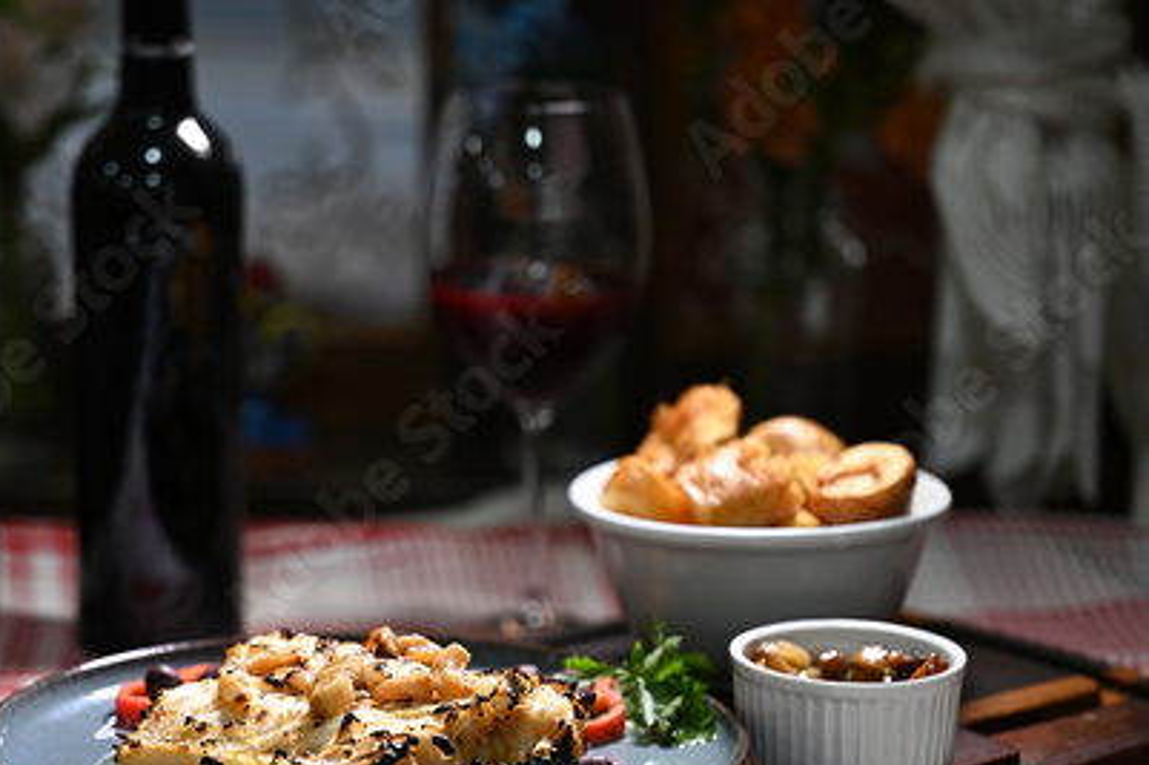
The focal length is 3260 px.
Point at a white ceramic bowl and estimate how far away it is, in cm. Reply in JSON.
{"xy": [755, 565], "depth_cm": 126.9}
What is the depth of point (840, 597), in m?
1.28
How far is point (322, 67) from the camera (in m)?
1.90
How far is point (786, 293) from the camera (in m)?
1.71
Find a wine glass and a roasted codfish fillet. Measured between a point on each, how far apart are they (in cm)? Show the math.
Wine glass: at (537, 259), depth ≈ 140.4 cm
Roasted codfish fillet: at (348, 732), depth ≈ 110.1 cm
Difference in the image plane ≈ 19.5 cm
Depth difference = 140.4 - 110.1 = 30.3 cm
Distance = √(difference in the image plane² + depth difference²) = √(19.5² + 30.3²) = 36.0 cm
